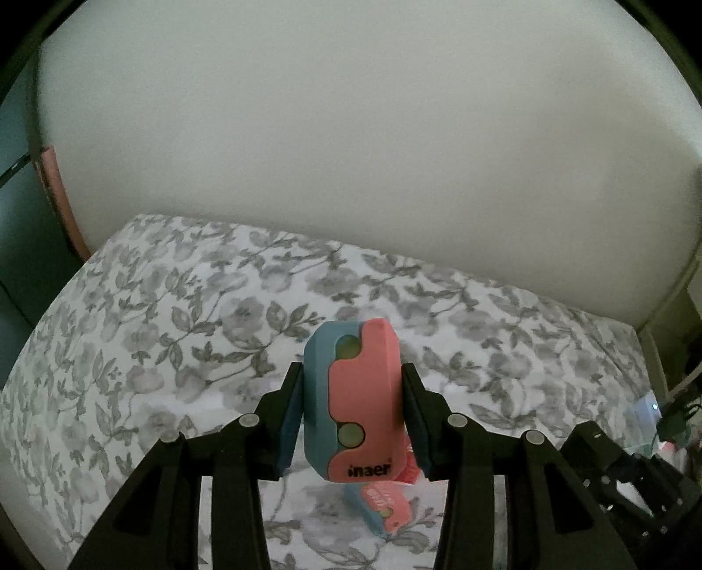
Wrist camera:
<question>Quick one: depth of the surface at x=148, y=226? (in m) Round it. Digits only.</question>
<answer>0.49</answer>
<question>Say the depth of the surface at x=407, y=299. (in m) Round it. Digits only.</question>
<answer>0.37</answer>
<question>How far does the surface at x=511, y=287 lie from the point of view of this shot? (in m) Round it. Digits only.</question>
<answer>0.40</answer>
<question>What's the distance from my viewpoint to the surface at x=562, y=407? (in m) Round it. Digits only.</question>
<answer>0.25</answer>
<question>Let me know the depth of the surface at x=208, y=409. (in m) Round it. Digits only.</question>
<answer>0.25</answer>
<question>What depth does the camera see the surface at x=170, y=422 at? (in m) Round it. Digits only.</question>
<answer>0.23</answer>
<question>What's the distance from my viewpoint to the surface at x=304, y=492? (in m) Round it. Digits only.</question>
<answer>0.20</answer>
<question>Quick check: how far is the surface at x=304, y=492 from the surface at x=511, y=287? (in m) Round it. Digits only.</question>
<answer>0.42</answer>
